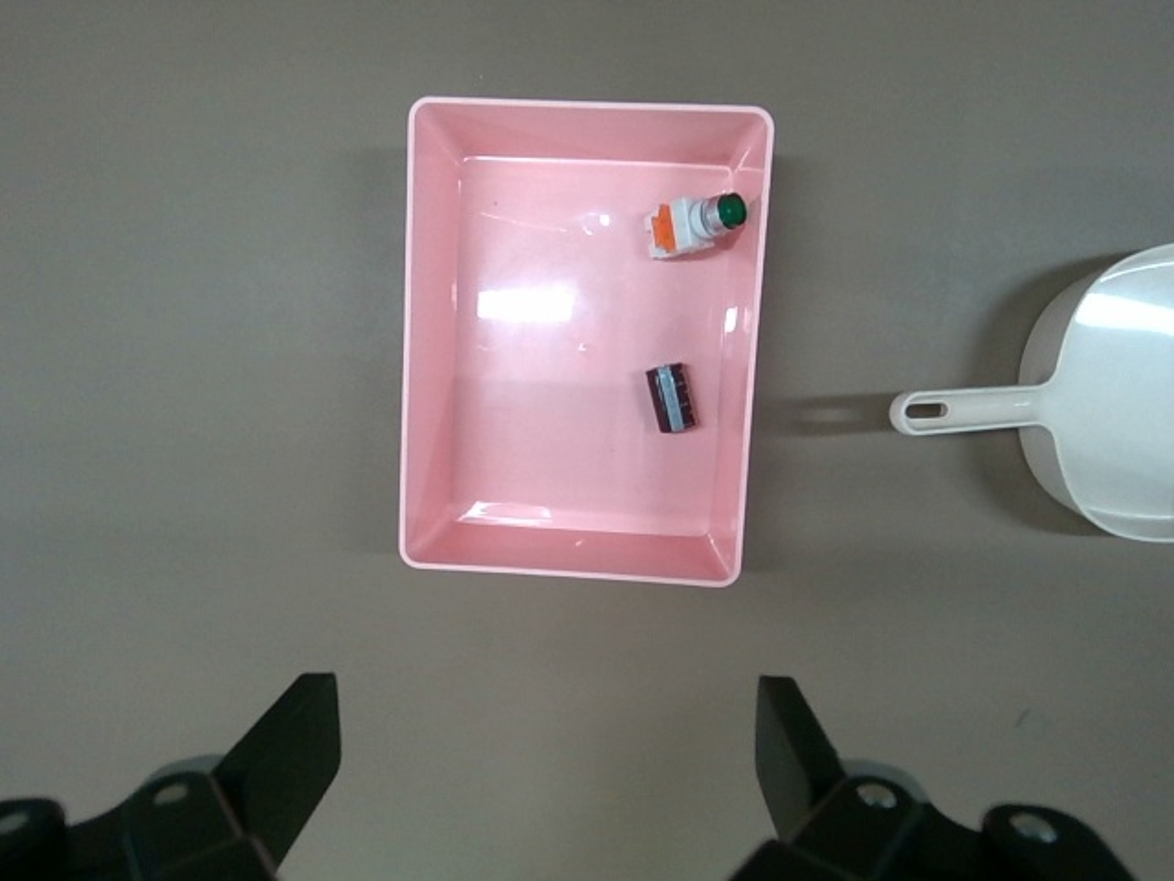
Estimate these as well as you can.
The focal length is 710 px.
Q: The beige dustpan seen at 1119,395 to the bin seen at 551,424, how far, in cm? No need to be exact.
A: 46 centimeters
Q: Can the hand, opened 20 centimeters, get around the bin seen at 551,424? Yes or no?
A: no
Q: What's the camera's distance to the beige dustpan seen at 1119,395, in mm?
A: 570 millimeters
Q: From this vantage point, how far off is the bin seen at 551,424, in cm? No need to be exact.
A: 59 centimeters
